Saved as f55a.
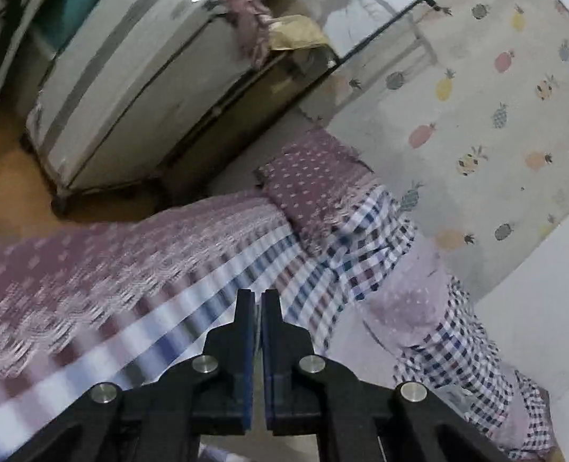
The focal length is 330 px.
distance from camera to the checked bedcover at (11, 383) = 13.4 cm
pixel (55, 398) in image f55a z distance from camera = 15.5 cm
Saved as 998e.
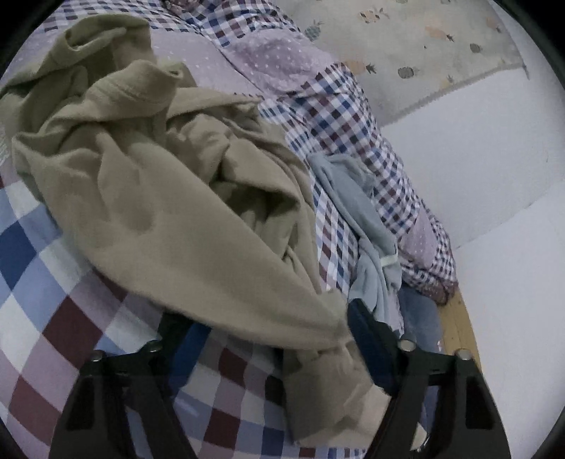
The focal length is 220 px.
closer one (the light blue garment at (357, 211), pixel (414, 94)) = The light blue garment at (357, 211)
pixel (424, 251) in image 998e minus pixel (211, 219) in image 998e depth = 70.4 cm
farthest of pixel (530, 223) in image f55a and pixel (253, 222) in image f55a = Pixel (530, 223) in image f55a
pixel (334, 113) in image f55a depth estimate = 133.3 cm
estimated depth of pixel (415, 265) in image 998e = 84.2 cm
